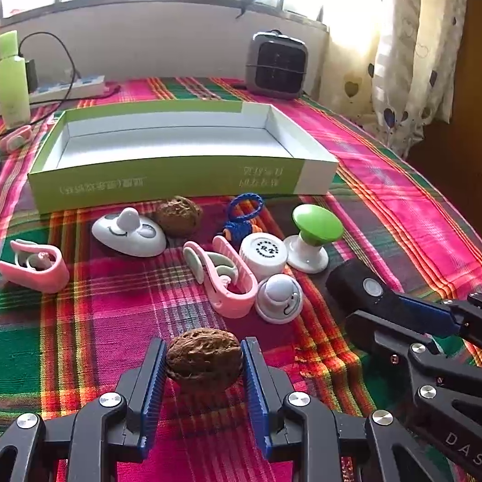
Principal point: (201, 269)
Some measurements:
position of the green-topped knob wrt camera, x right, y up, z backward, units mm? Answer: [66, 29, -152]
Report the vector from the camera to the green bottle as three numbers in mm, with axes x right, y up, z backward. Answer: [-264, 268, -253]
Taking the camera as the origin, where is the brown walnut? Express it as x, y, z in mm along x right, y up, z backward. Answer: [1, -34, -101]
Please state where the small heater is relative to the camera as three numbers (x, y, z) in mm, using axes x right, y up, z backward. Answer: [135, 383, -398]
